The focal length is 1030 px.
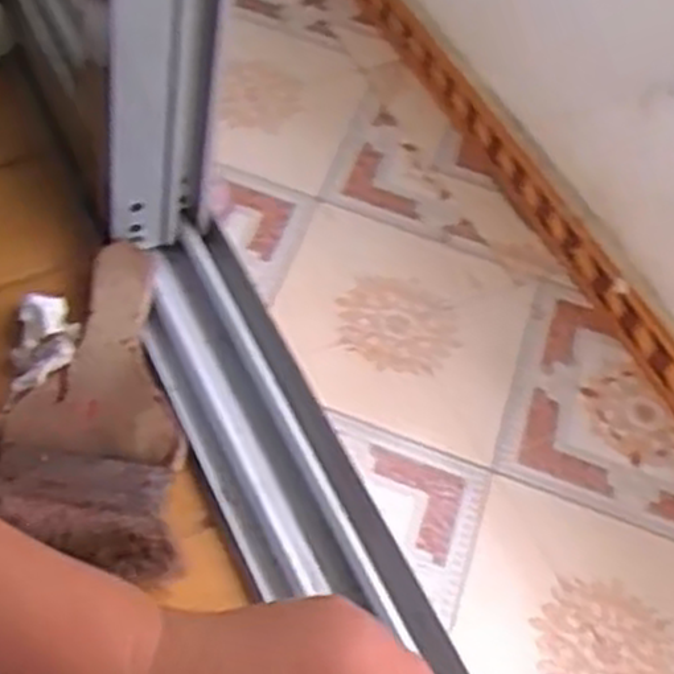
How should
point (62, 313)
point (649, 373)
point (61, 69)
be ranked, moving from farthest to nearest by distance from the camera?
point (649, 373) > point (61, 69) > point (62, 313)

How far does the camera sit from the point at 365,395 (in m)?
1.638

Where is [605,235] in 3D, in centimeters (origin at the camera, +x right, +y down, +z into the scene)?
(44.0, -16.8, 176.0)

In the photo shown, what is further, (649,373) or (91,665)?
(649,373)

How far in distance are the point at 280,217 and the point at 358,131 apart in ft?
0.885

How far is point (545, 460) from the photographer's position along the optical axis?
1.629 metres

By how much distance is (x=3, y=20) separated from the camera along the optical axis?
66.3 centimetres

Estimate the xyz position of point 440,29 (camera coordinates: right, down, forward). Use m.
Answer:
(0.203, -0.610, 2.061)

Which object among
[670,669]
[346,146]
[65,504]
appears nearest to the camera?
[65,504]

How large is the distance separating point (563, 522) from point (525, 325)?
359 millimetres

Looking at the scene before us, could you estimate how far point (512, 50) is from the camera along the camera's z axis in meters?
1.967

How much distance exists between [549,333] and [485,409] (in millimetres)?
196

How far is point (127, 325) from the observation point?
55.3 centimetres

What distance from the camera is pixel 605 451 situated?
1.650m

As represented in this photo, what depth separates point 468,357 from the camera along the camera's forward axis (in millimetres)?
1737

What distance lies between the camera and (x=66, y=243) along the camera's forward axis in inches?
23.24

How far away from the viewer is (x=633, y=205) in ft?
5.621

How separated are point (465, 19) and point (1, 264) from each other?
5.240 feet

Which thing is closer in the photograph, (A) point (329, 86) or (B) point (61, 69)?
(B) point (61, 69)

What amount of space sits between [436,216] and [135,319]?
1.370 meters

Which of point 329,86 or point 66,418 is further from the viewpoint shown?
point 329,86

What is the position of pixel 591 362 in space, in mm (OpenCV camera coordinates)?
(414, 41, 1756)

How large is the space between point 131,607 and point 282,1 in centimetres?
206.7
